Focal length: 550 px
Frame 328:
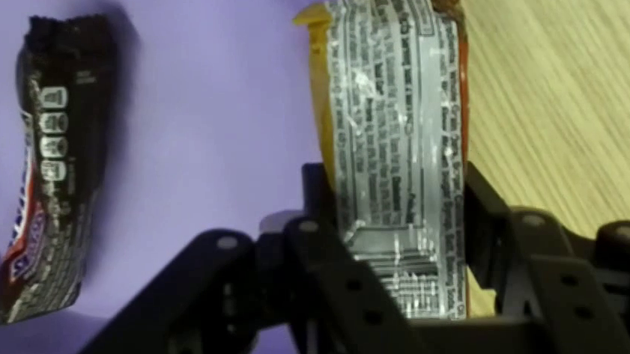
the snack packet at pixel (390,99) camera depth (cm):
13.9
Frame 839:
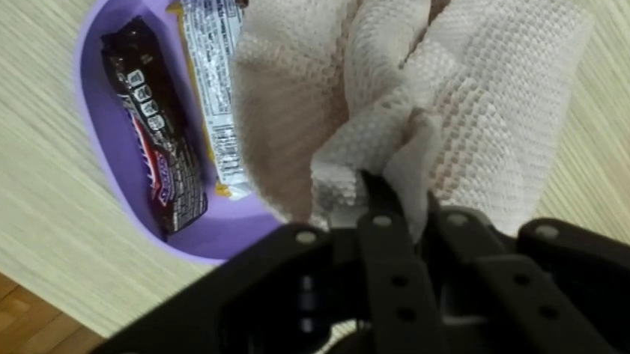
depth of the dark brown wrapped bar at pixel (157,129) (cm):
28.2
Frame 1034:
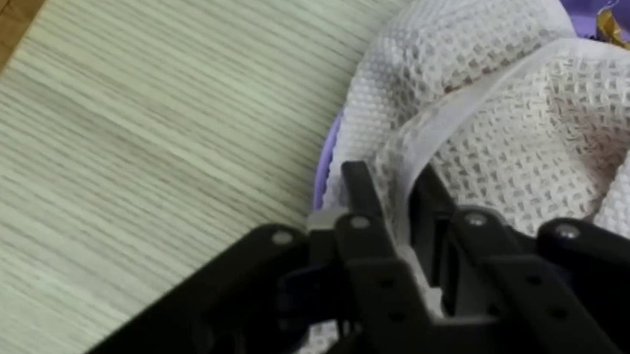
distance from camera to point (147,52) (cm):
20.8
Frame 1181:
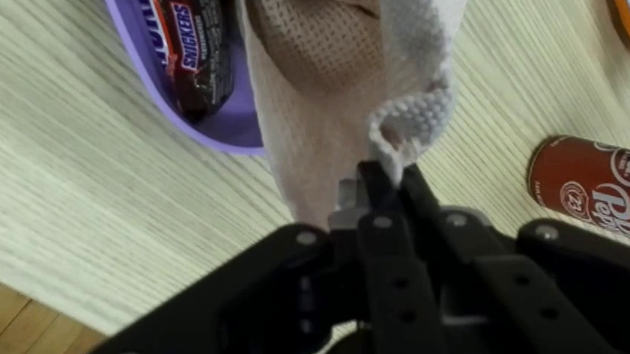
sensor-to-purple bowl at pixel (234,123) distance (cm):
26.8
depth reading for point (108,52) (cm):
24.4
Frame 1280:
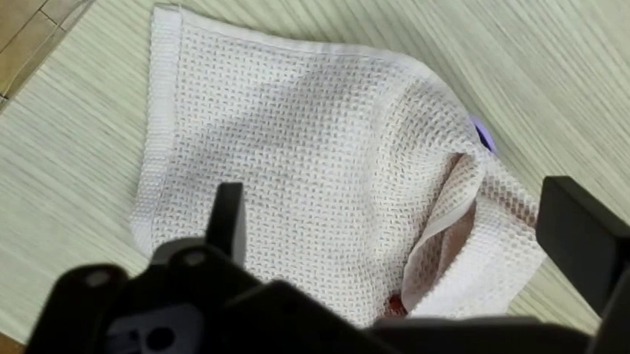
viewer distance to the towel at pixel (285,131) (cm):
32.0
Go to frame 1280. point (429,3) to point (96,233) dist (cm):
25.1
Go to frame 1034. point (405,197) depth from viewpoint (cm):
15.3
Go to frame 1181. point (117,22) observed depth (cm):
21.3
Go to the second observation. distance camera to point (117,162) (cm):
30.1
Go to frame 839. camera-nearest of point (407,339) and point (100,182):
point (407,339)
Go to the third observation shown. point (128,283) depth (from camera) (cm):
20.9
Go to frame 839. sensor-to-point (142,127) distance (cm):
29.2
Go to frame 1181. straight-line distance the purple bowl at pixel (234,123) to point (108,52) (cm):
6.7
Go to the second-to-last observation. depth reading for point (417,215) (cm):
13.7
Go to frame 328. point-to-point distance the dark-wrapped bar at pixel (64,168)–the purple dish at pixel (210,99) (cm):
5.8
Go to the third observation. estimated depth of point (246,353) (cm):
11.0
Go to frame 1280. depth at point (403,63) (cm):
31.9
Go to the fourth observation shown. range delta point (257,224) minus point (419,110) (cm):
14.8
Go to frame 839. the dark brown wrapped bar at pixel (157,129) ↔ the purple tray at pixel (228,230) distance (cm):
9.4
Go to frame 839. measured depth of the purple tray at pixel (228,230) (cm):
34.9
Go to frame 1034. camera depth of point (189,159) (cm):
21.1
